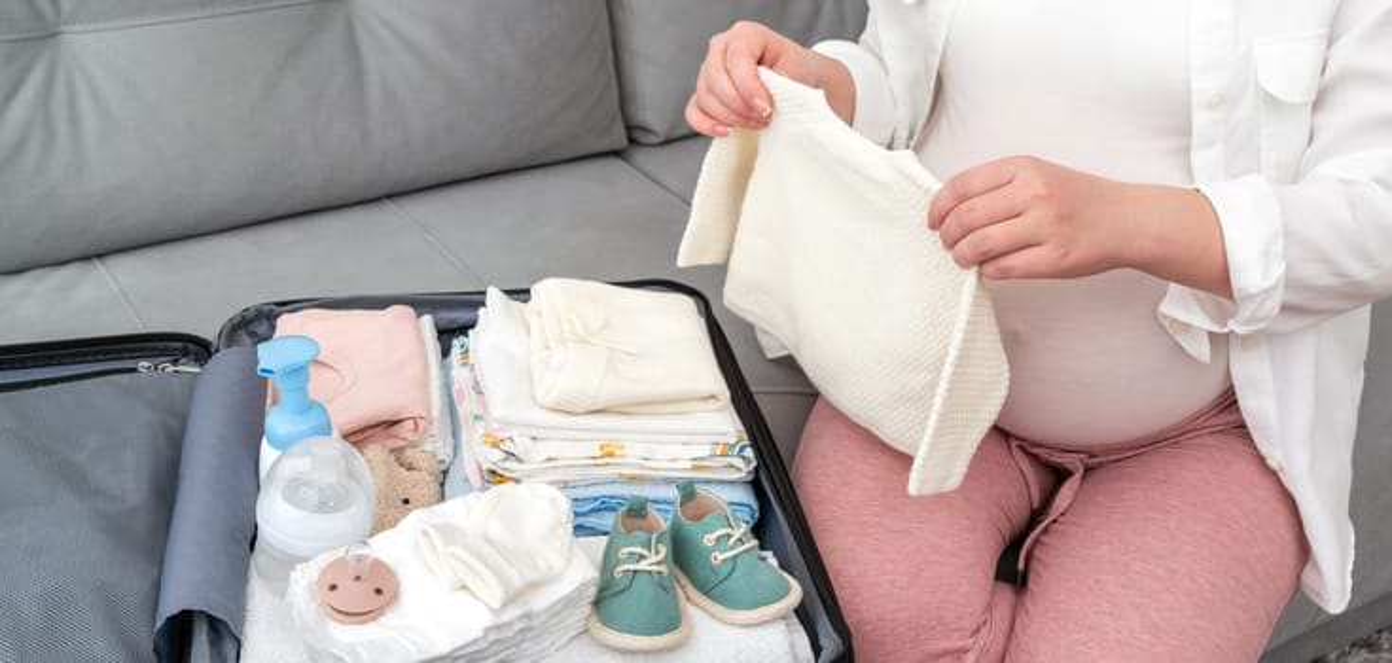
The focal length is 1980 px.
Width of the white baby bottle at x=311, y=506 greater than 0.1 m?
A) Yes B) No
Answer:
B
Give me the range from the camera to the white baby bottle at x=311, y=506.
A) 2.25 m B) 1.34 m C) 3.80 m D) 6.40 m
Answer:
B
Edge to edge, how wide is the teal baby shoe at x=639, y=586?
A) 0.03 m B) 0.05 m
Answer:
B
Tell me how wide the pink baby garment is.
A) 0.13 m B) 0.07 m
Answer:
A
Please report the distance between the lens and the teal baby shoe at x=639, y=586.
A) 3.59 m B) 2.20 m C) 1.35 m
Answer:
C
